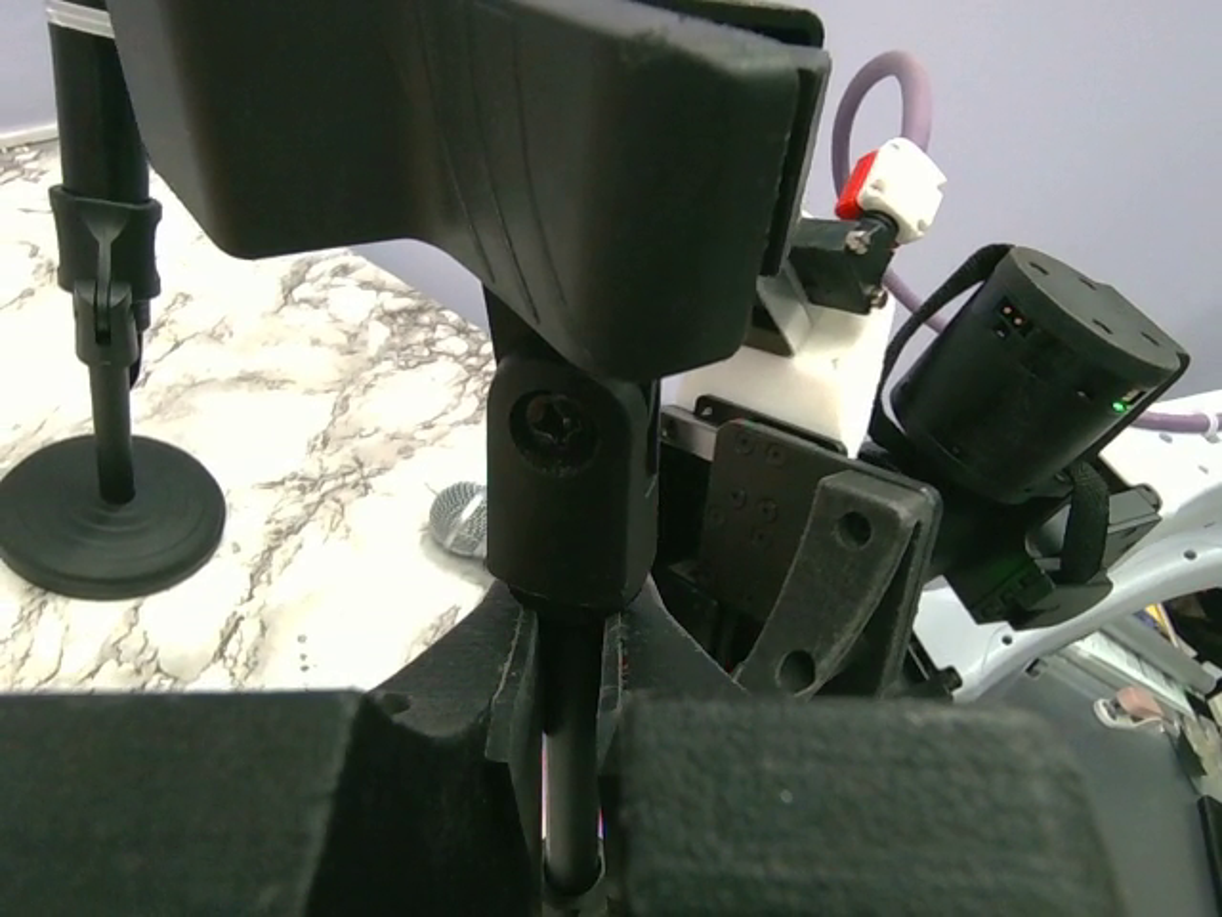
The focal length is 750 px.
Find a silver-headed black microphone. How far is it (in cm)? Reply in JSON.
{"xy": [461, 507], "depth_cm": 50.3}
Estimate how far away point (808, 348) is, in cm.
18.7
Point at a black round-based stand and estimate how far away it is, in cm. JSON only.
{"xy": [69, 543], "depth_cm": 39.5}
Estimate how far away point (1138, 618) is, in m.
0.868
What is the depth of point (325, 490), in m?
0.514
